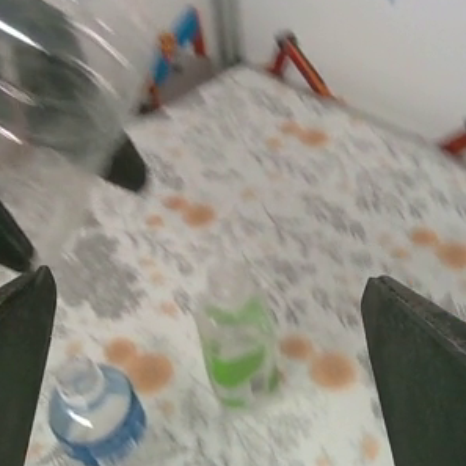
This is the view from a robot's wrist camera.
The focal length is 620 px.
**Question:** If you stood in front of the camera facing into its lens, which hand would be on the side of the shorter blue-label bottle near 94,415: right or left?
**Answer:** right

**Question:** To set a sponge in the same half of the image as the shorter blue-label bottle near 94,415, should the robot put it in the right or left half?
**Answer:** left

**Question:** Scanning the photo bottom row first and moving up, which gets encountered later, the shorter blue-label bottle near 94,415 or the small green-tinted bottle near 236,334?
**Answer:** the small green-tinted bottle

